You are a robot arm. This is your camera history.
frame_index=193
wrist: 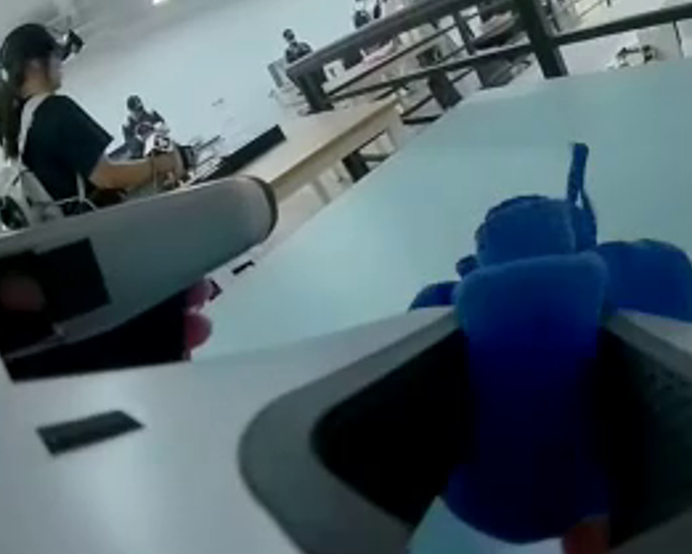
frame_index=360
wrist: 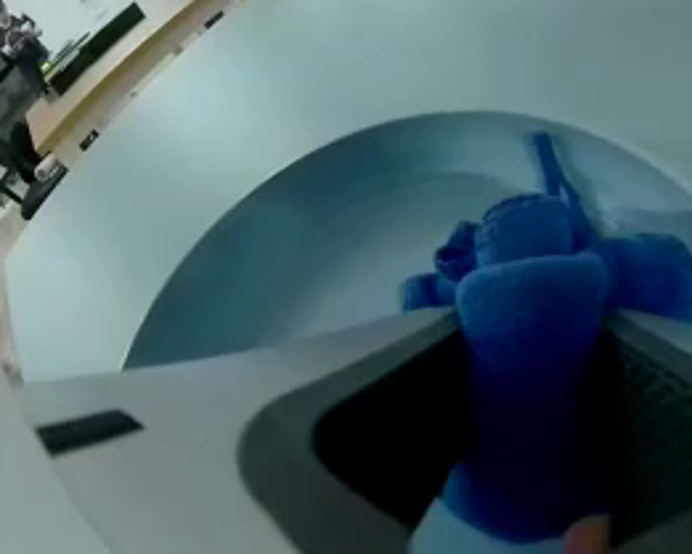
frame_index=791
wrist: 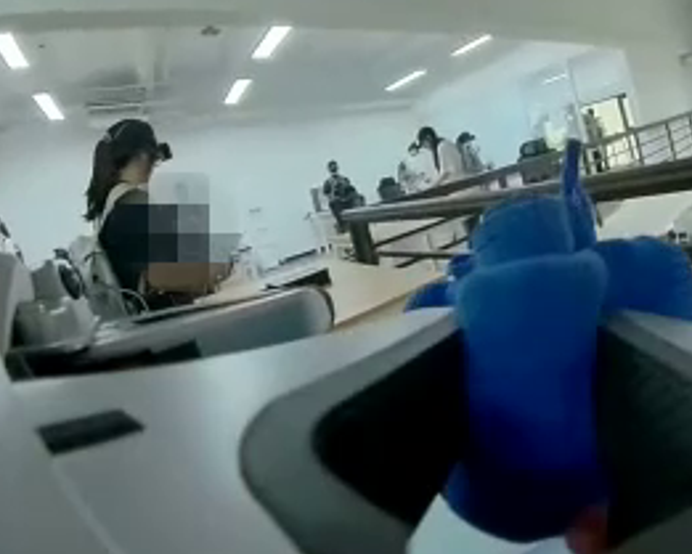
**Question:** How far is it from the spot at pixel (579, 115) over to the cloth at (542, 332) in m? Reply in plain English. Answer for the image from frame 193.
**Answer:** 0.544m

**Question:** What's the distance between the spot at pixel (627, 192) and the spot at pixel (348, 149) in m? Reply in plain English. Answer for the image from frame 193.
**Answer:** I'd say 1.030m.

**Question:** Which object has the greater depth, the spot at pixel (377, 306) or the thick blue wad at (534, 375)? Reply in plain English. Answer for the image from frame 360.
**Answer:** The spot at pixel (377, 306) is deeper.

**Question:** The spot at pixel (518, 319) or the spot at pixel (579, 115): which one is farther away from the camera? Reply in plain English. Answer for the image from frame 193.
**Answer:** The spot at pixel (579, 115) is deeper.

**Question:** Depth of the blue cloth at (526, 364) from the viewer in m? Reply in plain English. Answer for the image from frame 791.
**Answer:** Roughly 0.096m.

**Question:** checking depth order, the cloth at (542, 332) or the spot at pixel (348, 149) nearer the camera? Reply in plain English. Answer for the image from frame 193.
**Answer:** The cloth at (542, 332), by the look of it.

